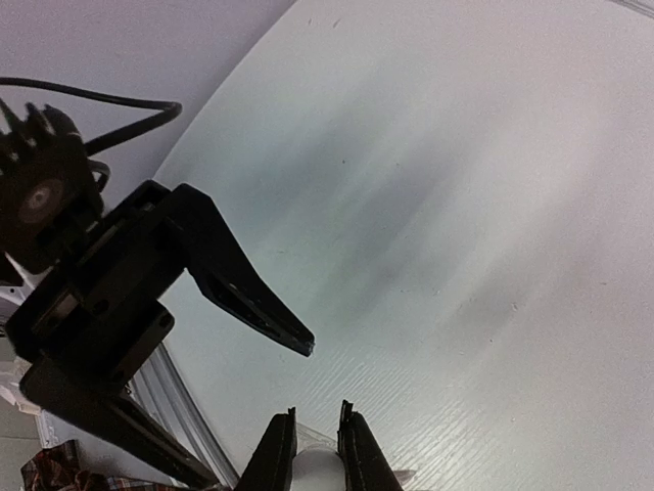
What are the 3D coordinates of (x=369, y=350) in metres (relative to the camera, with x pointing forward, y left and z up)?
(0.298, -0.044, -0.091)

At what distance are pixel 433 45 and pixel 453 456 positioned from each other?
42.8 centimetres

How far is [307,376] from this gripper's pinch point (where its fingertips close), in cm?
23.8

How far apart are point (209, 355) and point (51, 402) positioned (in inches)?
12.00

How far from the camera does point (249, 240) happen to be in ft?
1.34

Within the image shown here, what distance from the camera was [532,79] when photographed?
286mm

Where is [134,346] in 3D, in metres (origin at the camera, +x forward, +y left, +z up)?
(0.149, 0.089, -0.048)

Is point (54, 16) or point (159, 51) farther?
point (159, 51)

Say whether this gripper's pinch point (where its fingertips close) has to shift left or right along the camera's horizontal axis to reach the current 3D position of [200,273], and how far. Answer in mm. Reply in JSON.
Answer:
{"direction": "left", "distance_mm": 56}

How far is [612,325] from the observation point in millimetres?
200

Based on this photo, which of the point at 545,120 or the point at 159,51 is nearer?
the point at 545,120

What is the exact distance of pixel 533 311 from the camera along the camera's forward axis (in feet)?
0.78

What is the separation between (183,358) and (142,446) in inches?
13.26

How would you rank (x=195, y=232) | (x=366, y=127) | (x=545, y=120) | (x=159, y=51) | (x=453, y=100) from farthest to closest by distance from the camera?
1. (x=159, y=51)
2. (x=366, y=127)
3. (x=453, y=100)
4. (x=545, y=120)
5. (x=195, y=232)

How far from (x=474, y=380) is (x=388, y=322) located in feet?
0.29

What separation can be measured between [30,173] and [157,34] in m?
0.55

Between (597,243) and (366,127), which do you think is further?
(366,127)

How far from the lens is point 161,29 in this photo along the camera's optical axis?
46.4 cm

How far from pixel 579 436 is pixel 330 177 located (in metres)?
0.34

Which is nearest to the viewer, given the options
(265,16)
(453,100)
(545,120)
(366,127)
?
(545,120)

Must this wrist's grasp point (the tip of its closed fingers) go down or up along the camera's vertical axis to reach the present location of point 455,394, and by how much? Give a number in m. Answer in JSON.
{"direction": "down", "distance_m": 0.066}

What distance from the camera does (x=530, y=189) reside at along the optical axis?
264mm

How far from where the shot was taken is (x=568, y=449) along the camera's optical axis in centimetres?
18.9

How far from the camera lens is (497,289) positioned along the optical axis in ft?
0.85

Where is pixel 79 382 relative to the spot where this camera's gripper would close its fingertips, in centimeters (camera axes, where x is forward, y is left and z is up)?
(0.9, 9.1, 0.1)

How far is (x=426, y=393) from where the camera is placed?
0.26 metres

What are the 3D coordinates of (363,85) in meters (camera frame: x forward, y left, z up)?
(0.395, -0.053, 0.195)
